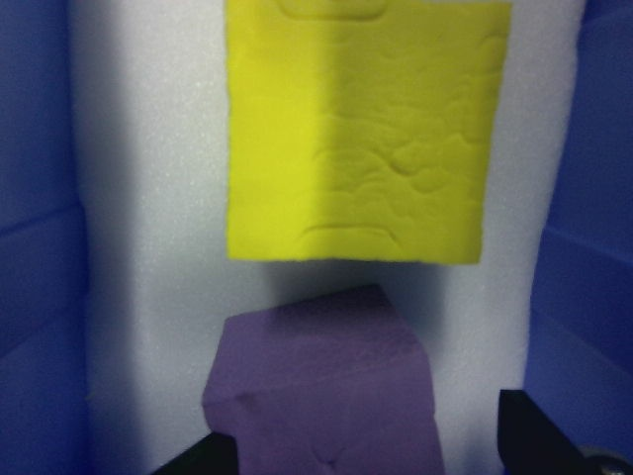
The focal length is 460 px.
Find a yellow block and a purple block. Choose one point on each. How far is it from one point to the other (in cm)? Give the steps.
Yellow block: at (356, 139), depth ≈ 9.9 cm
Purple block: at (326, 387), depth ≈ 11.9 cm
Offset across the image ≈ 6.1 cm
Depth offset = 11.9 - 9.9 = 2.0 cm
Distance = √(offset across the image² + depth offset²) = √(6.1² + 2.0²) = 6.4 cm
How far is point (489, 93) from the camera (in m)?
0.099
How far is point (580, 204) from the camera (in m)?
0.152
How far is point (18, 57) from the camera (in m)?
0.123
